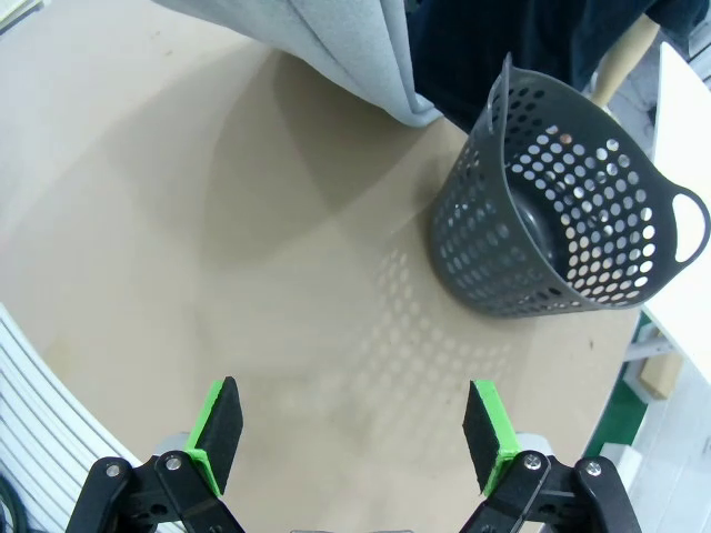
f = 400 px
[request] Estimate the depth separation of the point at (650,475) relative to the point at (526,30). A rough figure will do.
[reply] 70 cm
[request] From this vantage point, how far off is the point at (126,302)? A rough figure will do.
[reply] 39 cm
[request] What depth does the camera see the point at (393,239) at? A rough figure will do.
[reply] 48 cm
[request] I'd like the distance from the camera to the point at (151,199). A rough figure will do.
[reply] 42 cm
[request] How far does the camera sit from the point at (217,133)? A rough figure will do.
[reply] 46 cm
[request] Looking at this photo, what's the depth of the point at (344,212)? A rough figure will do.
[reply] 47 cm
